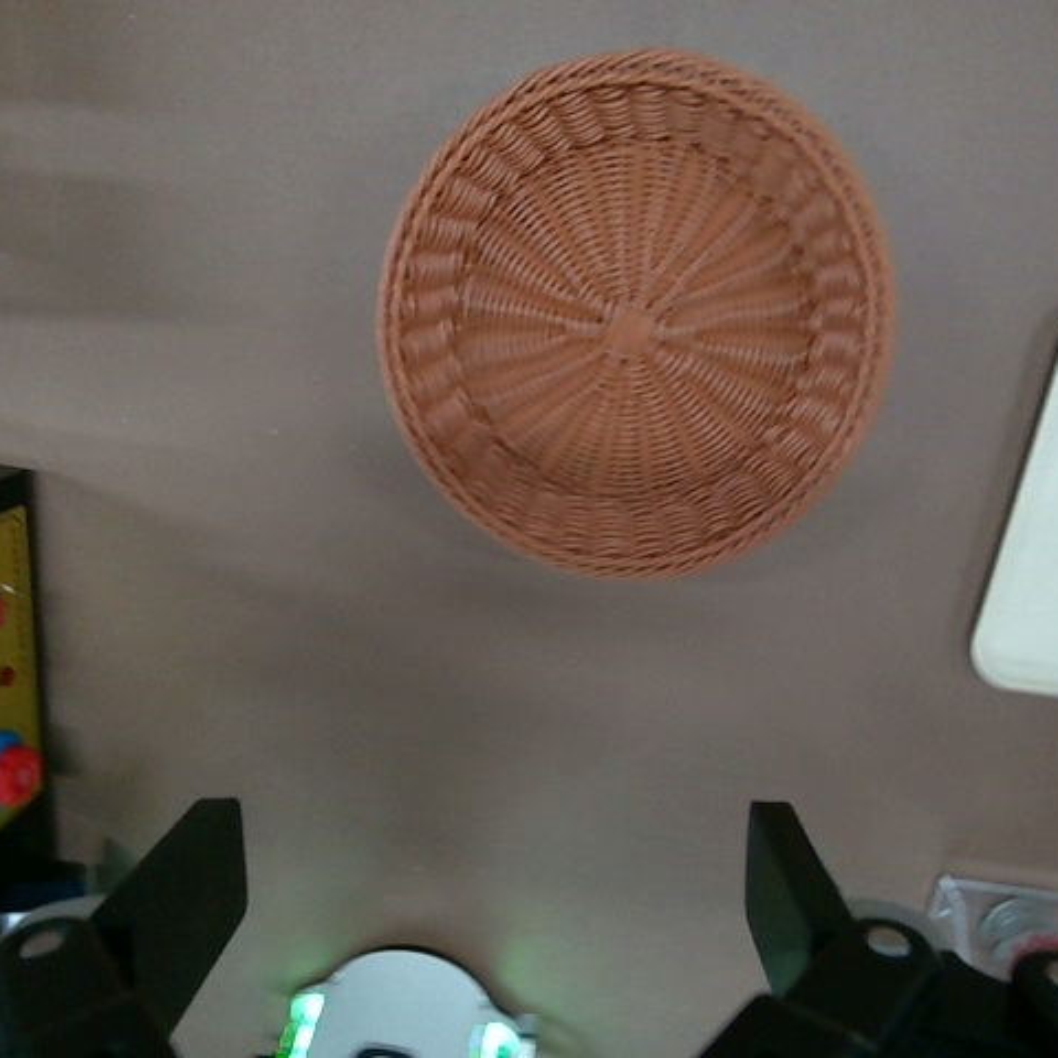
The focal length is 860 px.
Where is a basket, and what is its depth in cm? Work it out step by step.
Location: (635, 298)
Edge pixels: (637, 54), (637, 576)
Apparent span = 576 - 54 = 522 px
Physical span ≈ 29.0 cm
Depth = focal length × physical span / apparent span = 860 × 29.0 / 522 = 47.8 cm
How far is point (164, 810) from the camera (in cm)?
67.7
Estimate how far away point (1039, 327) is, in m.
0.527
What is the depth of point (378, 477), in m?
0.582
